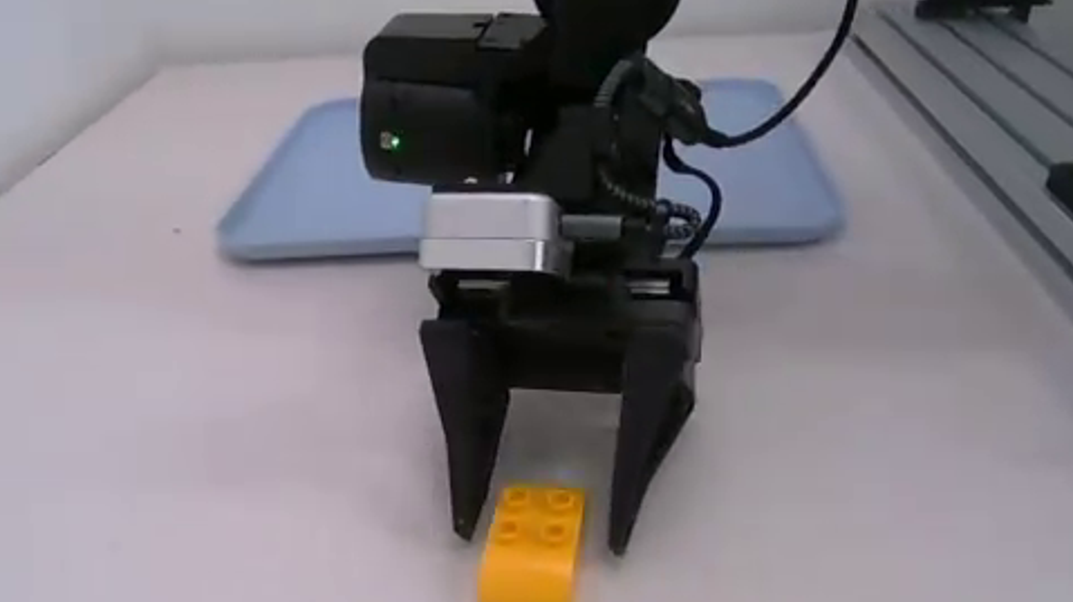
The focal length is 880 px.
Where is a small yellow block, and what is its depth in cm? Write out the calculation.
Position in the image: (527, 565)
Edge pixels: (485, 551), (576, 562)
Apparent span = sqrt((576 - 485)^2 + (562 - 551)^2) = 92 px
Physical span: about 3.2 cm
Depth = focal length * physical span / apparent span = 880 * 3.2 / 92 = 30.6 cm
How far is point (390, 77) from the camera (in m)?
0.334
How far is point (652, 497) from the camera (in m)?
0.346
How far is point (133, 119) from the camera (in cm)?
75.5
